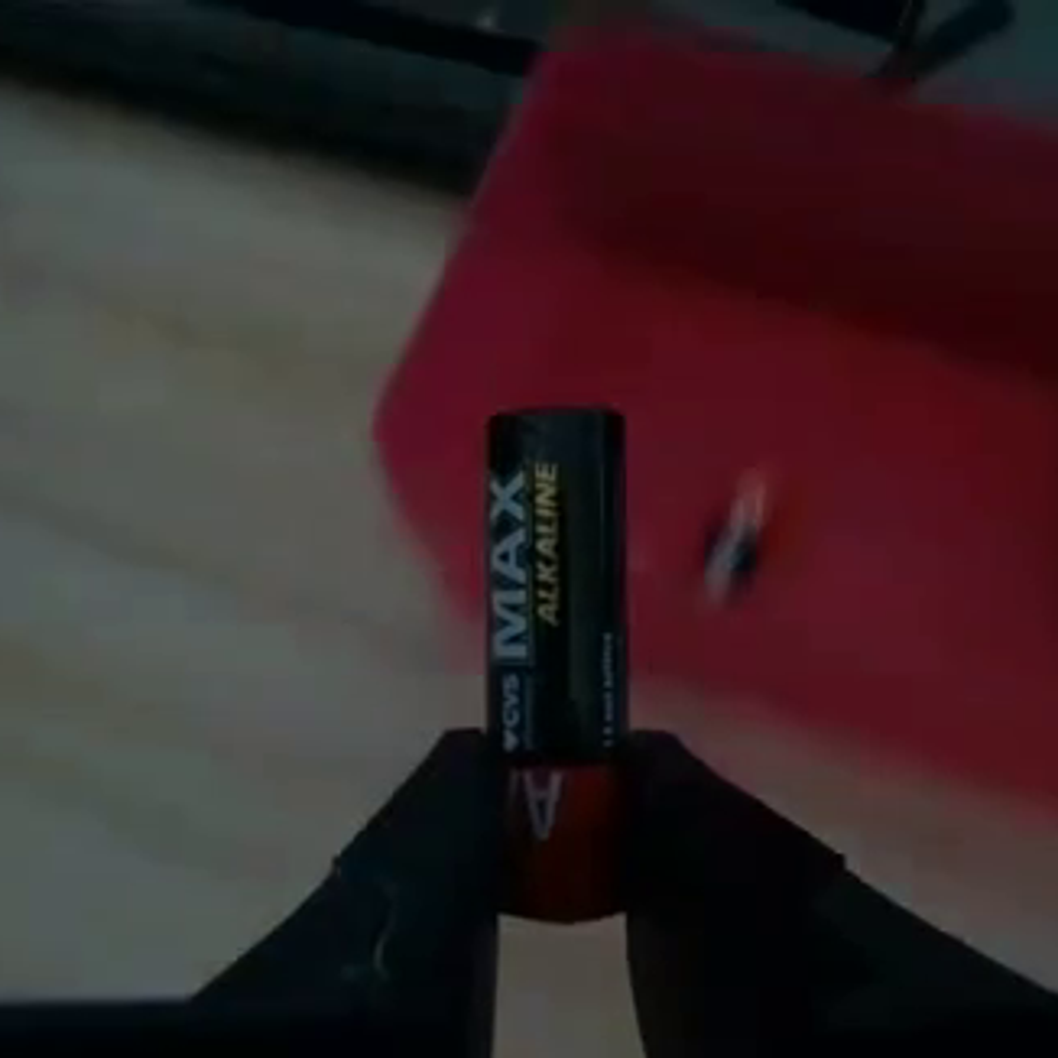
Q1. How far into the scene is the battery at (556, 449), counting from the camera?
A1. 9.8 cm.

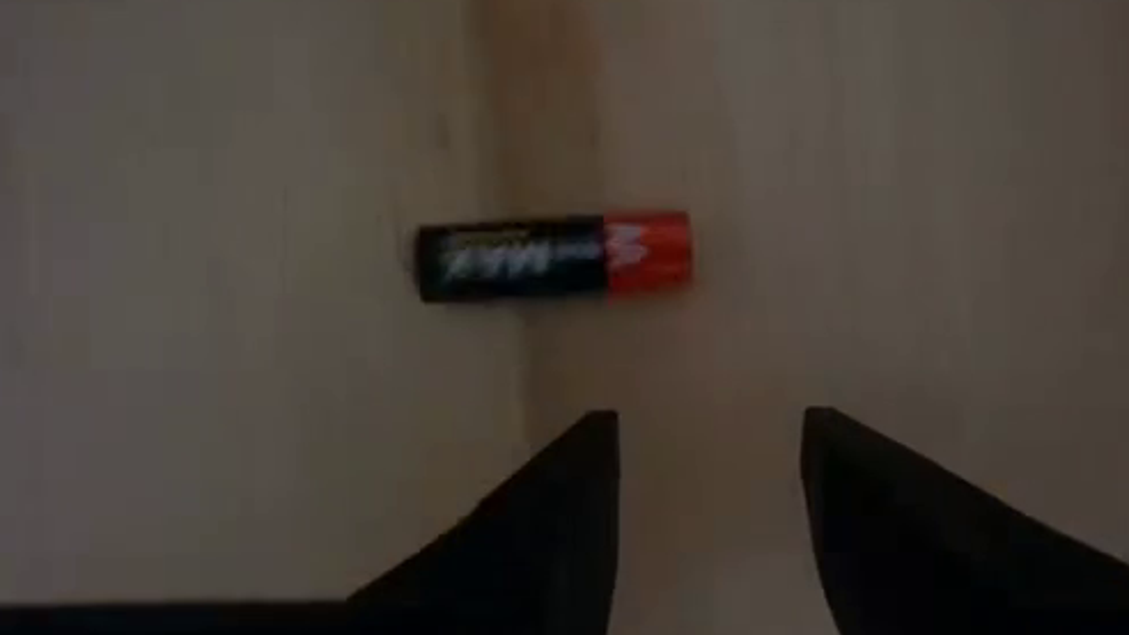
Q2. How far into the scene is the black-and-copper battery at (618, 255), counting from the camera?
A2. 13.7 cm.

